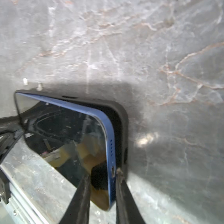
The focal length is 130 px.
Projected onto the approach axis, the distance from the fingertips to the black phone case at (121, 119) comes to 1.8 centimeters.
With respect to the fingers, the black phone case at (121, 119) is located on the right.
